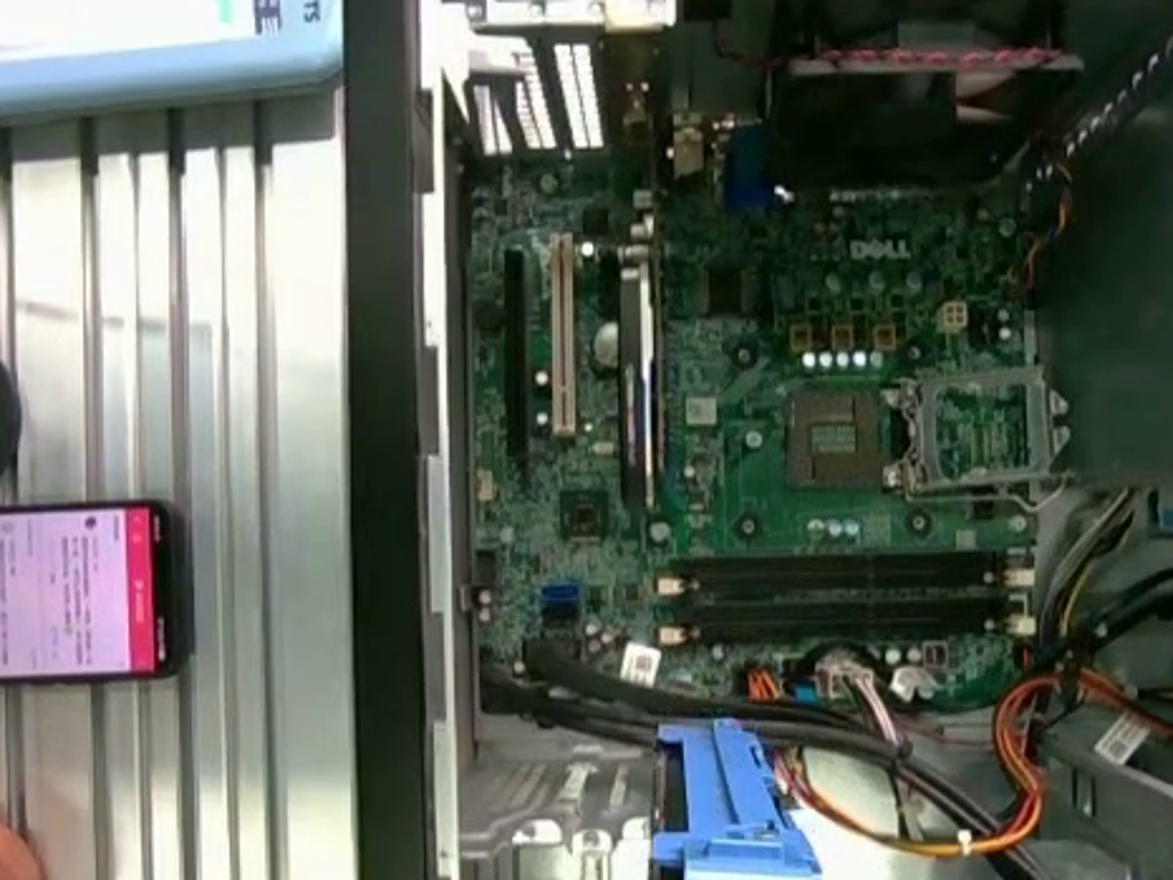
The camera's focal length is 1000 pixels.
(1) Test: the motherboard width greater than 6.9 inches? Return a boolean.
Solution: true
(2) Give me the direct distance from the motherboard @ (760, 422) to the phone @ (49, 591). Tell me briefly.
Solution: Best guess: 12.7 inches.
